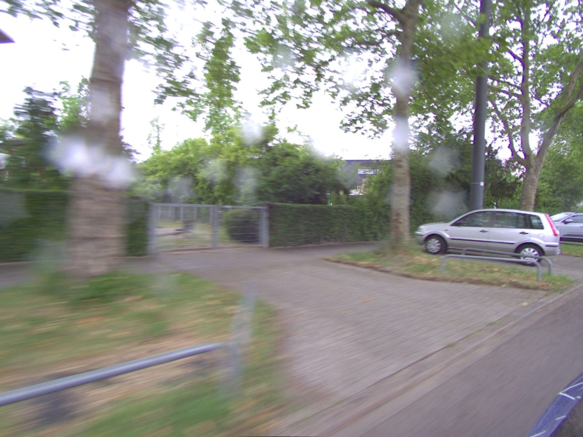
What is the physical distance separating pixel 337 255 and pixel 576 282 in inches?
207

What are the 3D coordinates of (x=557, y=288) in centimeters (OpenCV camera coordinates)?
(520, 132, 726)

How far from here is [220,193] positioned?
21.2 metres

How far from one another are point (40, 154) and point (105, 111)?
4290mm

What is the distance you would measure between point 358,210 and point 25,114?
10836 millimetres

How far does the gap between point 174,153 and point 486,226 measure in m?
21.2

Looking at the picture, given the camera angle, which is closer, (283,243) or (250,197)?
(283,243)

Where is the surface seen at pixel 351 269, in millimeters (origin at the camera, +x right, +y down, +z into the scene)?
(1328, 1085, 8099)

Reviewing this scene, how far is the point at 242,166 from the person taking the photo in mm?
19293

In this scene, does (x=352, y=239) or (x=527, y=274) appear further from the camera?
(x=352, y=239)

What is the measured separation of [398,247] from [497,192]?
18952 millimetres

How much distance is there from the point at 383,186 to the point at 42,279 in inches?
545

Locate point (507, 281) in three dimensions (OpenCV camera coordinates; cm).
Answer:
(434, 123, 744)

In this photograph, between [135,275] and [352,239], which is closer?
[135,275]

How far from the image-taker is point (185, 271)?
22.7ft

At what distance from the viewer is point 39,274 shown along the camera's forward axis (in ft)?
14.2

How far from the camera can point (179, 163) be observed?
25.1 metres

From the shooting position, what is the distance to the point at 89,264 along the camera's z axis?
14.9ft

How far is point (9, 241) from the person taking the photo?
7004 mm

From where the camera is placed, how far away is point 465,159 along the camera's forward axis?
20685mm

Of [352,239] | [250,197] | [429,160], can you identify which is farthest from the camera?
[429,160]

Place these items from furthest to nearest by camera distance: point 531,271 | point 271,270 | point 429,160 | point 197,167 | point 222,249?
point 197,167
point 429,160
point 222,249
point 531,271
point 271,270

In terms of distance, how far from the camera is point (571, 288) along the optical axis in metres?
7.47
